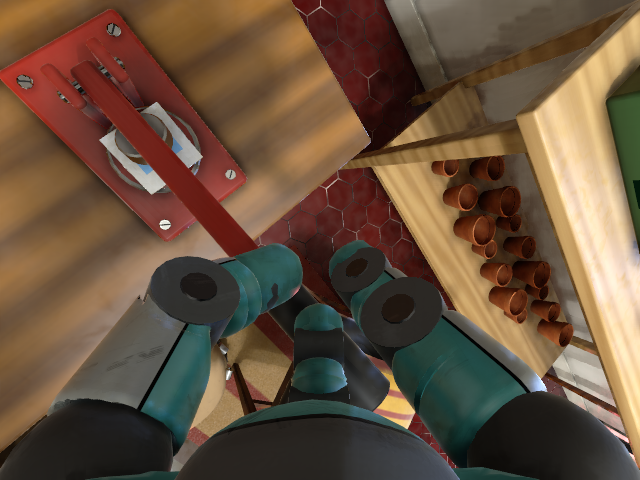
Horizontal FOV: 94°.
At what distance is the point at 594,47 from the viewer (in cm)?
45.2

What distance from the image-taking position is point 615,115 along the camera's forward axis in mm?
460

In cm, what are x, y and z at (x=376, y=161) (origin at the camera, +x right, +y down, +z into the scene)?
(16.9, -23.5, 90.0)

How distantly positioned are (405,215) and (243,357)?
79.5 centimetres

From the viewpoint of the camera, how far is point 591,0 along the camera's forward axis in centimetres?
73.0

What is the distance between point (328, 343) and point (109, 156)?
8.75 inches

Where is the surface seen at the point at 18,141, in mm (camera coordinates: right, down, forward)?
(-241, -79, 240)

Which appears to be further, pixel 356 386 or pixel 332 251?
pixel 332 251

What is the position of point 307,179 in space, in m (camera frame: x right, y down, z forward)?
(-0.014, -0.068, 0.339)

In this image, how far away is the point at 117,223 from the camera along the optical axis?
275 millimetres

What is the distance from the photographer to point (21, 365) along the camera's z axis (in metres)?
0.26

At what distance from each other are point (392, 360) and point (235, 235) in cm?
11.7

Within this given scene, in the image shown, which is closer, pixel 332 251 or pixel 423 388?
pixel 423 388

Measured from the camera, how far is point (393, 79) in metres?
1.21

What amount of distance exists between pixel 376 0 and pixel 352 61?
24.5 centimetres

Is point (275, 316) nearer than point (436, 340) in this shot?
No

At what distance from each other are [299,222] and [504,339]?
1.04m

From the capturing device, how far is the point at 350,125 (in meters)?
0.35

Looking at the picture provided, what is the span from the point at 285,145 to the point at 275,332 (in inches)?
38.70

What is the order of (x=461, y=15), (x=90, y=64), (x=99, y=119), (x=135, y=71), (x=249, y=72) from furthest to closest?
(x=461, y=15), (x=249, y=72), (x=135, y=71), (x=99, y=119), (x=90, y=64)

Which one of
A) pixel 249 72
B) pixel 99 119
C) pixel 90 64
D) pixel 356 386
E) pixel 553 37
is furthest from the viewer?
pixel 553 37

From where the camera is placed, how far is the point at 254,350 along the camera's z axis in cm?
115.6

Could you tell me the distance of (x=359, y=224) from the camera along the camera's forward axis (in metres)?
1.25
